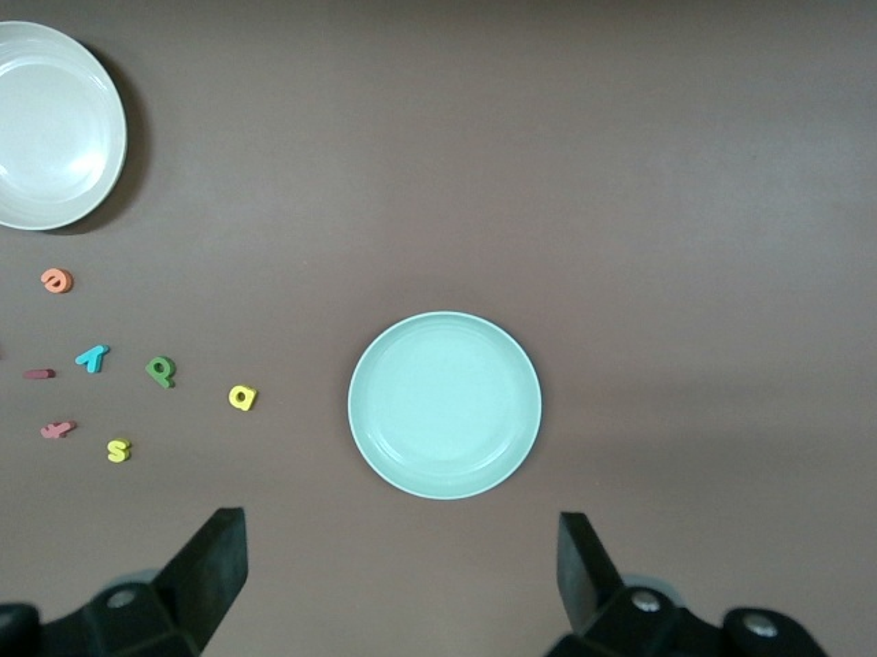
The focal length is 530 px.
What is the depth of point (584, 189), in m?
0.540
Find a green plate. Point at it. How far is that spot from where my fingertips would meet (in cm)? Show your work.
Where the fingertips would meet: at (407, 523), depth ≈ 16.4 cm
Green plate: at (446, 405), depth ≈ 56.5 cm
Ahead = object depth − fingertip depth = 56.5 − 16.4 = 40.1 cm
Right of the fingertips ≈ 1.5 cm
Down from the fingertips ≈ 2.0 cm
Straight-line distance = √(ahead² + right² + down²) = √(40.1² + 1.5² + 2.0²) = 40.2 cm
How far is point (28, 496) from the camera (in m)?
0.594
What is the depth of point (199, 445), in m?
0.583
